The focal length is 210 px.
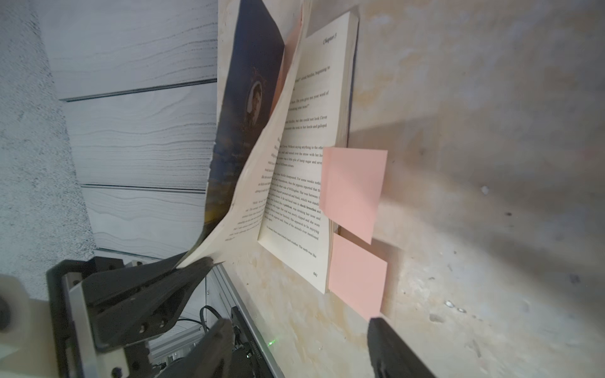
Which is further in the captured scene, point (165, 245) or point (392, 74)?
point (165, 245)

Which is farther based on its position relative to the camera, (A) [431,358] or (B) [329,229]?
(B) [329,229]

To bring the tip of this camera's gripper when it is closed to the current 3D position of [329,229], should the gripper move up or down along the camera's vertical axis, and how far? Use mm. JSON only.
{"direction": "up", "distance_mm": 26}

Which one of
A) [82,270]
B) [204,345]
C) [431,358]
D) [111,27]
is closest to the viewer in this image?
[204,345]

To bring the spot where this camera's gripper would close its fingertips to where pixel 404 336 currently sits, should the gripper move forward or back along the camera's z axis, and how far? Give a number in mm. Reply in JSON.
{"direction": "forward", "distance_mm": 52}

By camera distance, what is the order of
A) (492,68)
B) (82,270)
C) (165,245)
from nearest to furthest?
1. (492,68)
2. (82,270)
3. (165,245)

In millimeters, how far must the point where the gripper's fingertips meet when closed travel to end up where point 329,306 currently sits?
124

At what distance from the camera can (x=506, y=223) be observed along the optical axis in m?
0.100

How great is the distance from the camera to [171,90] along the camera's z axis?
380mm

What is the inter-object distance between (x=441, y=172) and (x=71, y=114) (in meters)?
0.504

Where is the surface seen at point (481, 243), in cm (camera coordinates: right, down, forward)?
(9.3, 2.1, 10.8)

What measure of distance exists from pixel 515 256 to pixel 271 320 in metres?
0.293

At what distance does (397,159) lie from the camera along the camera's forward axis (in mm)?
138

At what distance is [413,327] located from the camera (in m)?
0.140

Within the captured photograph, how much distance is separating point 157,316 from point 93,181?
1.163ft

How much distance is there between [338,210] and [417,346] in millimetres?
99

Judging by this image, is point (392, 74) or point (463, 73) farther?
point (392, 74)

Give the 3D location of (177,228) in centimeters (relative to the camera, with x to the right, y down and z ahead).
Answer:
(-28.0, 6.3, 48.8)

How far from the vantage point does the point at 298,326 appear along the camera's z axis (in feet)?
0.839

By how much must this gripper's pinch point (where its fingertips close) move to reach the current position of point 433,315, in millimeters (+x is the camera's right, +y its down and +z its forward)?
(77, 15, 35)

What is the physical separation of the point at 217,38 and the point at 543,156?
43.6cm

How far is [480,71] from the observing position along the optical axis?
10.3 cm

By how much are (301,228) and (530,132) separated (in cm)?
17.1

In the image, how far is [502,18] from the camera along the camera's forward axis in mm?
95

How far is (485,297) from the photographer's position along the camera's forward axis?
0.356 feet

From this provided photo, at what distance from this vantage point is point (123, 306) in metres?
0.140

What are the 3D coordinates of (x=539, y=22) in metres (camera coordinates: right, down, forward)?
(0.098, -0.068, 0.087)
